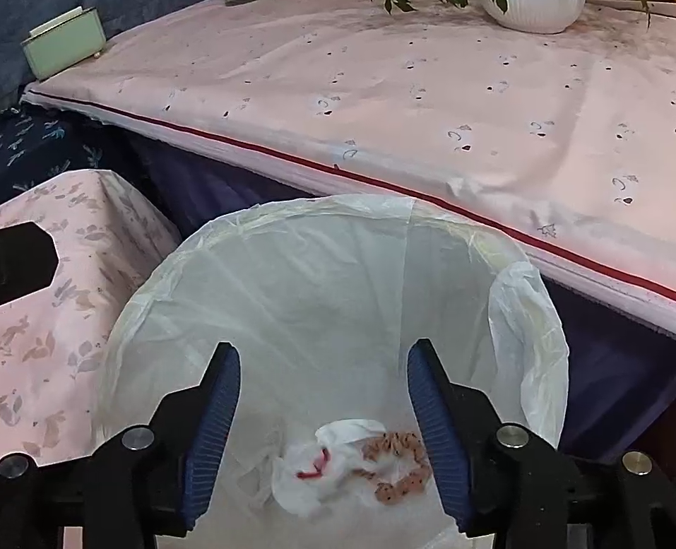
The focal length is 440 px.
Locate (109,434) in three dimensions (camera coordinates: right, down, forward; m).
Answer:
(-0.113, 0.082, 0.189)

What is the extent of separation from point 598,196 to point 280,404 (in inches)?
11.82

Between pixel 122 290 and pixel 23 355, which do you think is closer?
pixel 23 355

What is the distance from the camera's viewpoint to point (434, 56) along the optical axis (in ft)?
1.430

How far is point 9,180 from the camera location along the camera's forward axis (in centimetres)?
61.1

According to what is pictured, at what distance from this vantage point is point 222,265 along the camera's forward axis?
29.9 cm

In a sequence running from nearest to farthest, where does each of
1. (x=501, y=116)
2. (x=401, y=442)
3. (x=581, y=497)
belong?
(x=581, y=497) < (x=501, y=116) < (x=401, y=442)

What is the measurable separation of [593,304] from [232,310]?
9.68 inches

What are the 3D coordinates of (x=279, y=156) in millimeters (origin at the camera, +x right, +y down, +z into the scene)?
(-46, -94, 338)

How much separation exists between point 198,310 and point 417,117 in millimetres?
221

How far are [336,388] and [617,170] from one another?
301 millimetres

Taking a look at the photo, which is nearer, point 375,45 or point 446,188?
point 446,188

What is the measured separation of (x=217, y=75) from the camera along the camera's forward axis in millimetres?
483

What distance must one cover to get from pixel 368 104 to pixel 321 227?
127mm

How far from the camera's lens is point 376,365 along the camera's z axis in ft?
1.284

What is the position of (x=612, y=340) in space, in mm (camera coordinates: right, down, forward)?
(319, 81, 434)

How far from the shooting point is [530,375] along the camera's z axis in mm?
185

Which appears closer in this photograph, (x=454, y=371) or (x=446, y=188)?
(x=446, y=188)

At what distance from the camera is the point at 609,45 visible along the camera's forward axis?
1.443 feet

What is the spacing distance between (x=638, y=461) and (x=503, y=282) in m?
0.165

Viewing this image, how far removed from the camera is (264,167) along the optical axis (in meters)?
0.353

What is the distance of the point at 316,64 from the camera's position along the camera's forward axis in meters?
0.461

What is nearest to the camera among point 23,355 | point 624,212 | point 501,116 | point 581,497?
point 581,497
